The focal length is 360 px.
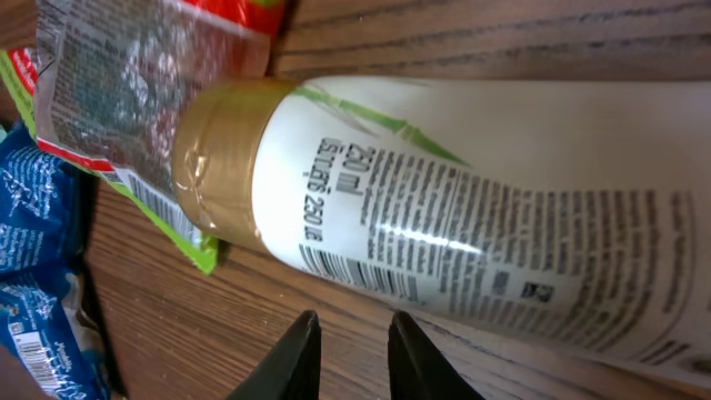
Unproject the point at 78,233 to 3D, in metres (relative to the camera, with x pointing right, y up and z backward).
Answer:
(-0.152, -0.020, -0.198)

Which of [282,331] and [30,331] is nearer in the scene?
[282,331]

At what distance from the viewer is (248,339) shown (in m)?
0.164

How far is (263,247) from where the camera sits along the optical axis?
0.293ft

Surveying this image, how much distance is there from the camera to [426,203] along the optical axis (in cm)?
6.7

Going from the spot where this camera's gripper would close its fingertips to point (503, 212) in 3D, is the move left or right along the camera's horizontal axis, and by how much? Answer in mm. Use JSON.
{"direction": "right", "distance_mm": 26}

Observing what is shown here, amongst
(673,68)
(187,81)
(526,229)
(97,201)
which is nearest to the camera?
(526,229)

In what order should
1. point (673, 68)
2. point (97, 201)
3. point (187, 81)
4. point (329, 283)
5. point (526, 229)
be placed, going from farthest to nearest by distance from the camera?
1. point (97, 201)
2. point (329, 283)
3. point (187, 81)
4. point (673, 68)
5. point (526, 229)

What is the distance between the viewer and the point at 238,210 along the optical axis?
0.283ft

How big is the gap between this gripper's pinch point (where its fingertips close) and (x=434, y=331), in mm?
40

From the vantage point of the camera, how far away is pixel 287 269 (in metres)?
0.145

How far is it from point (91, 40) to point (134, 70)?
0.068 ft

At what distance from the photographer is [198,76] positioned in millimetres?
112

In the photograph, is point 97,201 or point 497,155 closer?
point 497,155

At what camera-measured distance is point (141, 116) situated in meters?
0.120

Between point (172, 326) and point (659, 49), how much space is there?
8.73 inches

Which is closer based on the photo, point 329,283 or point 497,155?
point 497,155

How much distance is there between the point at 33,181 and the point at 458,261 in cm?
20.6

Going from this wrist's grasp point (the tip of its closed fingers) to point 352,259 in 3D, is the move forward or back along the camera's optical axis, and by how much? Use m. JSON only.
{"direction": "back", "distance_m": 0.020}

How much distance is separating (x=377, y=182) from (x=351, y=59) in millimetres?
61

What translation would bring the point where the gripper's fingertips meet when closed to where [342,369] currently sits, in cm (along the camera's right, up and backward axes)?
(-0.4, -3.3, -4.8)

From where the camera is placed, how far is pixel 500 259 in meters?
0.062

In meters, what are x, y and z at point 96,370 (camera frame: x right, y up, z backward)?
(-0.155, -0.104, -0.215)

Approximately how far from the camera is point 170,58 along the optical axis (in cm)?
11.2

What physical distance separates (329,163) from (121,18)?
0.093 metres

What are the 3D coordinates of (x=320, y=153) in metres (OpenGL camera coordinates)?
(-0.007, 0.009, -0.076)

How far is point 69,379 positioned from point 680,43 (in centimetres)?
30.4
